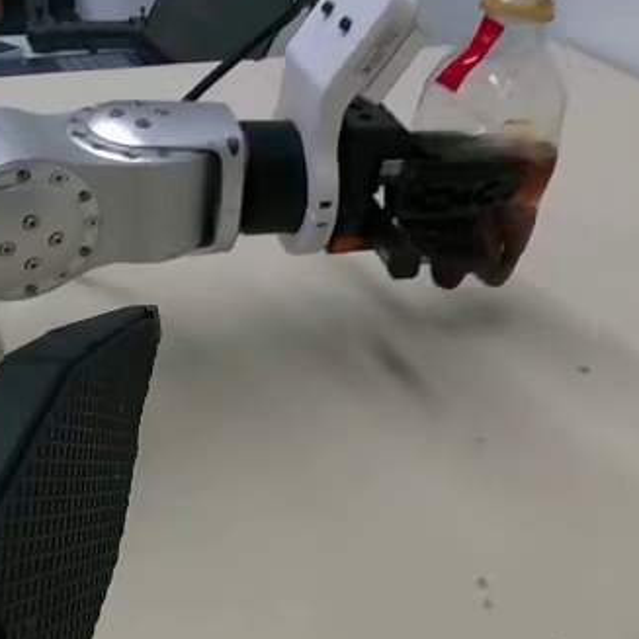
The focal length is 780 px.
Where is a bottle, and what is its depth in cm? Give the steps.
Pixel: (493, 100)
Edge pixels: (417, 114), (558, 139)
Size in pixels = sqrt((558 - 417)^2 + (139 - 114)^2) = 143 px
Real size ≈ 6.2 cm
Depth = focal length * real size / size in pixels = 780 * 6.2 / 143 = 33.8 cm
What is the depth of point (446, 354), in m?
0.34
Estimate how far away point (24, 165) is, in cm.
23.6
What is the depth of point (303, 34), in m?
0.29
